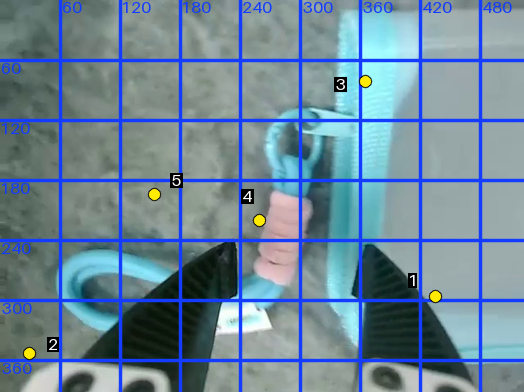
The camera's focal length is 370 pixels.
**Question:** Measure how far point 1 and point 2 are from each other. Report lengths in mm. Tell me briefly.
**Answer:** As the crow flies, point 1 to point 2 is 180 mm.

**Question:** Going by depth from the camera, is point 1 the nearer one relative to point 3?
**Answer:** no

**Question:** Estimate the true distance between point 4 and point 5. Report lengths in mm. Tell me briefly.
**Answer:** The estimated distance from point 5 to point 4 is 40 mm.

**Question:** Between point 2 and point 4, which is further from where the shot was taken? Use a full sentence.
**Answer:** Comparing point 2 and point 4, the more distant object is point 2.

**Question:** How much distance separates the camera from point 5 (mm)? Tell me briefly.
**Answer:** By my estimate, point 5 is 136 mm from the camera.

